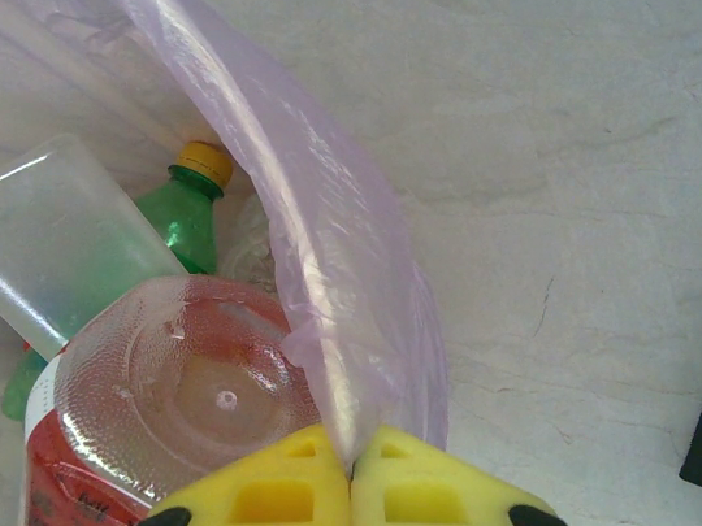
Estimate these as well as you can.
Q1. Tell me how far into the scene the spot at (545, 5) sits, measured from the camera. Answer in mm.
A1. About 378 mm.

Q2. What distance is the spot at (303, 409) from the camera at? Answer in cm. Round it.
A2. Its depth is about 11 cm.

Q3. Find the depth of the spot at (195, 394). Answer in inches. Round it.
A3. About 4 in.

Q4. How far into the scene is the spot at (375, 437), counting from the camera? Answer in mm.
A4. Roughly 83 mm from the viewpoint.

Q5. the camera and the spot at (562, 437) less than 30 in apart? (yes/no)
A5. yes

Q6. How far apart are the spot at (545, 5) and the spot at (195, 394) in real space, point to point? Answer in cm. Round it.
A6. About 39 cm.

